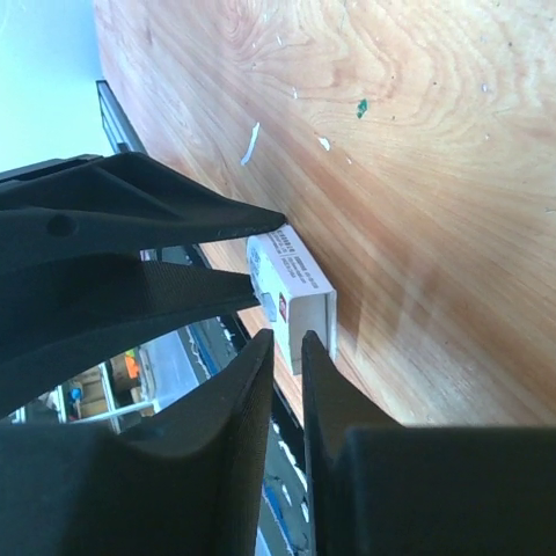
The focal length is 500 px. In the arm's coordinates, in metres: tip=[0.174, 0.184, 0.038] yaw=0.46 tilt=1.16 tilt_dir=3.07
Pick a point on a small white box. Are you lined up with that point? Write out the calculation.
Small white box: pixel (292, 286)
Spot straight below the gripper: (367, 320)
Offset right in the image ~ -0.017 m
Offset up in the image ~ 0.009 m
Image right, in the arm's axes = (cos(yaw), sin(yaw)) = (cos(0.46), sin(0.46)) = (0.896, 0.444)
Image up, in the arm's axes = (-sin(yaw), cos(yaw)) = (-0.444, 0.896)
Move = offset right * image right + offset up * image up = -0.017 * (0.896, 0.444) + 0.009 * (-0.444, 0.896) = (-0.019, 0.001) m
New position = tip + move = (0.174, 0.184) + (-0.019, 0.001) = (0.155, 0.185) m
Length of the move = sqrt((-0.019)**2 + 0.001**2) = 0.019 m
Lined up (within 0.02 m)? 0.019 < 0.02, so yes
